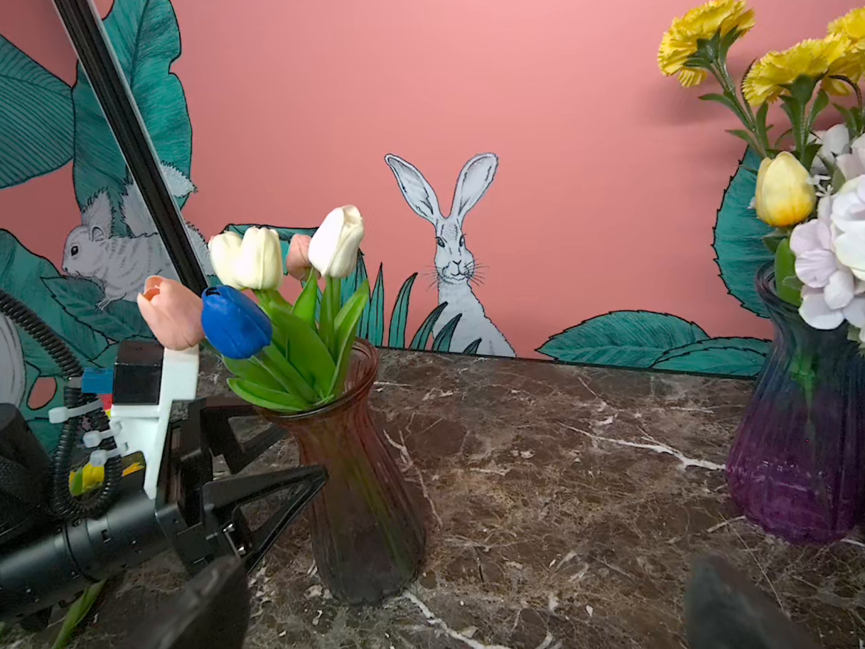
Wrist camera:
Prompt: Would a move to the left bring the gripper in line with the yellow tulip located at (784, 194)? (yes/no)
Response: no

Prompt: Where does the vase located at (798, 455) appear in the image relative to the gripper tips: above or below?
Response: The vase located at (798, 455) appears above the gripper tips in the image.

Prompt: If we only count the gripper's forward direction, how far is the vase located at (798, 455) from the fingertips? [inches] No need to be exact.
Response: The vase located at (798, 455): 10 inches.

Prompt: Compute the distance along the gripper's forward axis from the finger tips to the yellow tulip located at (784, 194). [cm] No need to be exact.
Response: 25 centimeters from the fingertips.

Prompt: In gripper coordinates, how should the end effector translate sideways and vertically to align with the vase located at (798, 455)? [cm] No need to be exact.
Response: It's 28 centimeters right and 19 centimeters down in the gripper's frame.

